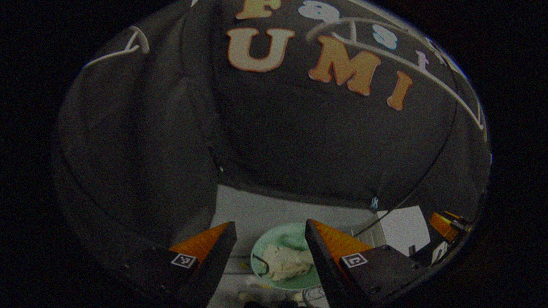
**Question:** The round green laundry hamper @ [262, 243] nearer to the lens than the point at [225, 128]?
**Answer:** yes

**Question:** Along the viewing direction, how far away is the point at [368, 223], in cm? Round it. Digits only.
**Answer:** 56

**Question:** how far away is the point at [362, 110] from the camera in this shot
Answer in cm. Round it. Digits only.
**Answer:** 66

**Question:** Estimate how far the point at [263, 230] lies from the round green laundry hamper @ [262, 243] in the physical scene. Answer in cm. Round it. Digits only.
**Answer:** 39

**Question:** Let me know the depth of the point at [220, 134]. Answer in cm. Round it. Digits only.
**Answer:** 88

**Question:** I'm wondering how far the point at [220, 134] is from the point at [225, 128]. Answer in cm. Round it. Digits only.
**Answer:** 7

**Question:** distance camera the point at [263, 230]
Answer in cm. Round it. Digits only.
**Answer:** 90

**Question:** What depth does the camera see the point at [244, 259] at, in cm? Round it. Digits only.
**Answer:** 67

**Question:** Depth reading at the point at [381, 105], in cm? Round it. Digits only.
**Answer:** 60

